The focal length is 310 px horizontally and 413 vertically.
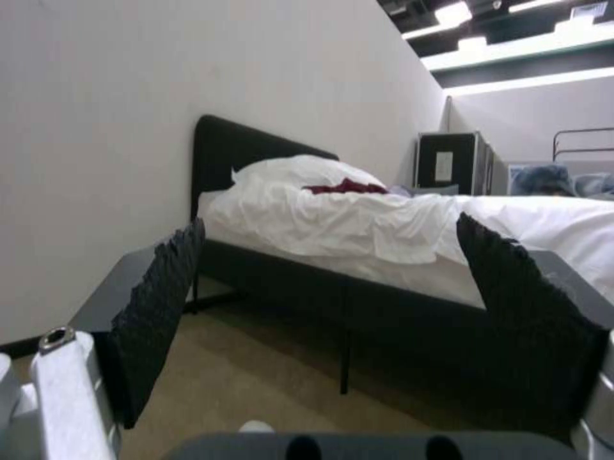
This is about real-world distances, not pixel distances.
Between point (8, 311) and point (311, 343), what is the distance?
4.009 feet

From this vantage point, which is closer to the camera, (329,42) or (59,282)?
(59,282)

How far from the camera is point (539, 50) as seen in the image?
6.040 meters

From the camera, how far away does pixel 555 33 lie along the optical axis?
590.1 cm

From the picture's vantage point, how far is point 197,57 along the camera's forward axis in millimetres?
1696

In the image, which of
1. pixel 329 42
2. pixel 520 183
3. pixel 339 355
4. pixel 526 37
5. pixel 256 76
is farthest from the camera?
pixel 526 37

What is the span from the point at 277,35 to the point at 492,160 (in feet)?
13.474

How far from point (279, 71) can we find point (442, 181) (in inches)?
114.69

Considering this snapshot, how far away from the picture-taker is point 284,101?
7.415 ft

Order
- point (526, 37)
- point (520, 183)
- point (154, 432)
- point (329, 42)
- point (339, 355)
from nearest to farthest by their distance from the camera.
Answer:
point (154, 432) → point (520, 183) → point (339, 355) → point (329, 42) → point (526, 37)

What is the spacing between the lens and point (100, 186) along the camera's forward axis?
1.388 metres

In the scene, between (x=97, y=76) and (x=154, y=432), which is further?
(x=97, y=76)

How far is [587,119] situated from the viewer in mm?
4235

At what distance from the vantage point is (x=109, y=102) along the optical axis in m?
1.385

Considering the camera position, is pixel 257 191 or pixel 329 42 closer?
pixel 257 191

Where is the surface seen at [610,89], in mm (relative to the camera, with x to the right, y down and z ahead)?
(4063, -1430, 4128)

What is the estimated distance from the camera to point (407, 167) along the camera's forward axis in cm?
435.2

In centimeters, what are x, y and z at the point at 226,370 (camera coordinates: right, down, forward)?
(-32.6, 42.1, 124.7)

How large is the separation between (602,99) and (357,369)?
506.2 centimetres

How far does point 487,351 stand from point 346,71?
95.44 inches

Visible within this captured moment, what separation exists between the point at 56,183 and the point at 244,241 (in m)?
0.779

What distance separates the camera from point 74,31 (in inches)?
49.58

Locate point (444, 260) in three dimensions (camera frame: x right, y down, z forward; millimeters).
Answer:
(404, 66, 913)
